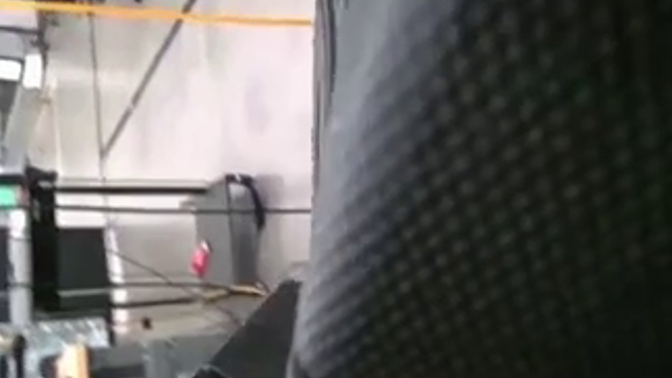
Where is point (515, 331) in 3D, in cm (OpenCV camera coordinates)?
(1.5, 1.2, 5.6)

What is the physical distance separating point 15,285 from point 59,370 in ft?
1.217

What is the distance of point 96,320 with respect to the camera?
9.688ft

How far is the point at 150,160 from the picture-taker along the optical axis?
4222 millimetres

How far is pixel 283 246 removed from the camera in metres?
2.803

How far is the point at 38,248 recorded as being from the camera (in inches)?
99.66

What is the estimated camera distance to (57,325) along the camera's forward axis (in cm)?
287.2

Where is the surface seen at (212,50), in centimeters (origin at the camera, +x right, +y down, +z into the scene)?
(-64.4, -71.5, 346.7)

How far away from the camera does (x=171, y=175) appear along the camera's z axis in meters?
3.941

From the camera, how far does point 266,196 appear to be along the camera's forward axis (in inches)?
115.79

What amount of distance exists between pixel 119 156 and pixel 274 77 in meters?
2.278

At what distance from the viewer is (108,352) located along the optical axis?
2544mm

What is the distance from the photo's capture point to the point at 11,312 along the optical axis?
2599mm

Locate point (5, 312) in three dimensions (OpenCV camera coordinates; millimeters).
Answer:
(-1306, 487, 2593)
